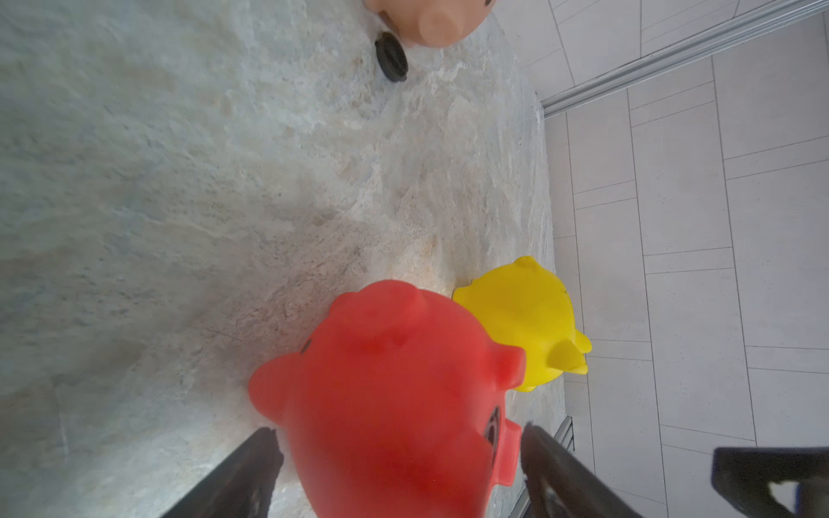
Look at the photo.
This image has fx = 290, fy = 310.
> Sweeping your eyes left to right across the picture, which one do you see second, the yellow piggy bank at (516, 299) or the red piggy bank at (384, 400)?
The yellow piggy bank.
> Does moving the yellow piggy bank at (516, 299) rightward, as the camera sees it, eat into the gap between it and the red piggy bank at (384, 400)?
No.
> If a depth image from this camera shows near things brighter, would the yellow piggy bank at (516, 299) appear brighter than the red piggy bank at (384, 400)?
No.
